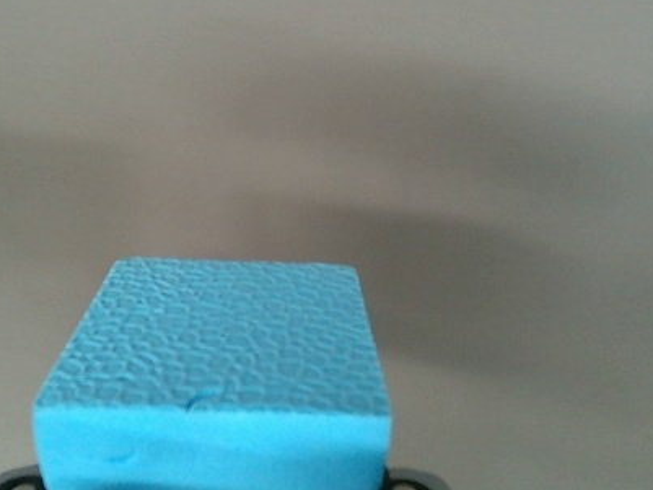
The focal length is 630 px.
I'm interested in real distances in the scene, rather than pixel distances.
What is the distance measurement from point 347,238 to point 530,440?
0.16m

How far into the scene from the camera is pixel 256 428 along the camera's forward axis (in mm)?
100

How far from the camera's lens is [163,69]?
0.879 feet

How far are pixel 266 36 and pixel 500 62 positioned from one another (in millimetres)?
102

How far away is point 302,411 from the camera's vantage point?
0.10 meters

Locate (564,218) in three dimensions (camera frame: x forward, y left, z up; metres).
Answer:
(0.306, -0.112, 0.013)

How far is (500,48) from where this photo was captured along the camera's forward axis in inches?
10.66

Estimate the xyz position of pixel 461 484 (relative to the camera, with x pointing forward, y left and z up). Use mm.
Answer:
(376, -77, -137)

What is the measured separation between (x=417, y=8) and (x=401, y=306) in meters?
0.14

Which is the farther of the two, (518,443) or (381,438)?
(518,443)

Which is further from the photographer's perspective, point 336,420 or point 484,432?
point 484,432

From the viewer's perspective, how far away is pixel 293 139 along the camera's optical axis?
0.931ft

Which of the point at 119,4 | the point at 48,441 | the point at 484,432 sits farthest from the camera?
the point at 484,432

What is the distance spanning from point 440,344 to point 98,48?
22.0 centimetres

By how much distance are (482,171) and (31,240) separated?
0.22 metres

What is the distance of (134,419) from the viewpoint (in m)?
0.10

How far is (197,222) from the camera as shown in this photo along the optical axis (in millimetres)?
300

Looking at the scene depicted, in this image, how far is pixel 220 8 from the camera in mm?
258

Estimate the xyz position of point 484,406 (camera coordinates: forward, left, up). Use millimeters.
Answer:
(352, -84, -86)

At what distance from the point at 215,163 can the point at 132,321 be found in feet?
0.58

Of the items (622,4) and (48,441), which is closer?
(48,441)

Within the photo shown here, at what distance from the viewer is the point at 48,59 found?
26.4 centimetres

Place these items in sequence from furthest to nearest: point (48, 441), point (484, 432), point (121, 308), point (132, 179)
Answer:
point (484, 432) > point (132, 179) > point (121, 308) > point (48, 441)
